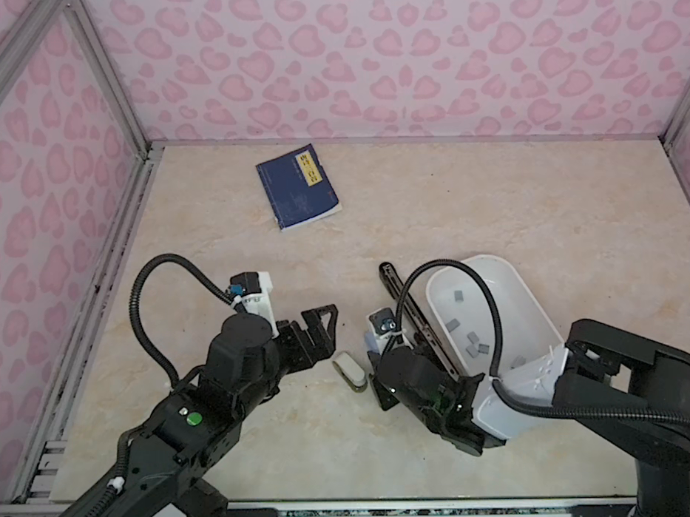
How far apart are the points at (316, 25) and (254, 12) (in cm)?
11.6
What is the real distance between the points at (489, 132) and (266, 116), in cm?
50.2
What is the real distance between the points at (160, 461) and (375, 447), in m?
0.378
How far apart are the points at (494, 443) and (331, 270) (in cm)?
45.0
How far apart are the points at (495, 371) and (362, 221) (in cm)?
49.8
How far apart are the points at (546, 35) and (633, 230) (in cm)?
41.6
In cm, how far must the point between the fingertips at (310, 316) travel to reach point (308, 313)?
9.9
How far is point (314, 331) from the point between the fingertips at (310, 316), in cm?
10.1
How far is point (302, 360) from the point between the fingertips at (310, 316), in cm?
10.8
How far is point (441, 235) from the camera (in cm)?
107.7
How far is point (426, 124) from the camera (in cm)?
124.4
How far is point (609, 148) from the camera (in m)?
1.216
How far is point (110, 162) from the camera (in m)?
1.162
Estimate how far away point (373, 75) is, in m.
1.146
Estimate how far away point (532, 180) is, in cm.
117.5
